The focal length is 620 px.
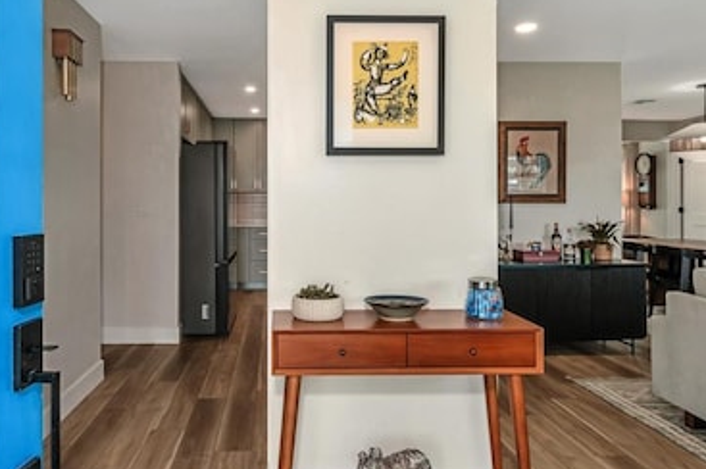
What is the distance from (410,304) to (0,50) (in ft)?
5.37

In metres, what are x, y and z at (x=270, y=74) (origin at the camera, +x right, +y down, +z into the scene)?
(-0.32, -0.62, 2.33)

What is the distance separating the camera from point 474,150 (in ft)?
7.98

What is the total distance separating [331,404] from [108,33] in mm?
3276

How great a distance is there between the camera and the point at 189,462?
290 centimetres

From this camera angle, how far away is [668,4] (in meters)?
4.13

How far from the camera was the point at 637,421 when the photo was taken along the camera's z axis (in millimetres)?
3635

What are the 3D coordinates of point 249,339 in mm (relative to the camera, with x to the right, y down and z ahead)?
(-946, 928, 5532)

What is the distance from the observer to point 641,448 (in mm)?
3257

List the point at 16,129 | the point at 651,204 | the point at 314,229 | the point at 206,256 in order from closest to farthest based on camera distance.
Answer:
1. the point at 16,129
2. the point at 314,229
3. the point at 206,256
4. the point at 651,204

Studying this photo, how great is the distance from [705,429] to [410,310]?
2.27 m

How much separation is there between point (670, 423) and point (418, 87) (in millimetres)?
2461

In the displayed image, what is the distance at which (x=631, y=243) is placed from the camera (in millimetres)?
6893

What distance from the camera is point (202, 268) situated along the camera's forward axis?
547cm

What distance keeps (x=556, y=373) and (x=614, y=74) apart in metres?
2.89

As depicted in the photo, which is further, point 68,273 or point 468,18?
point 68,273

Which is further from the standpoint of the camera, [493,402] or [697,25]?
[697,25]

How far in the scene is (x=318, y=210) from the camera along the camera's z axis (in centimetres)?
239

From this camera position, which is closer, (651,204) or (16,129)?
(16,129)

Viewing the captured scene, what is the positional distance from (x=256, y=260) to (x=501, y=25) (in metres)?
5.02

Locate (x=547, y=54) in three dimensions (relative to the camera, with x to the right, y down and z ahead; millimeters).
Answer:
(1637, -1552, 5460)

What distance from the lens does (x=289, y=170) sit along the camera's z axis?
7.73 ft

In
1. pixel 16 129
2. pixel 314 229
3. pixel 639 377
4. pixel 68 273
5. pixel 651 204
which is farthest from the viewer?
pixel 651 204
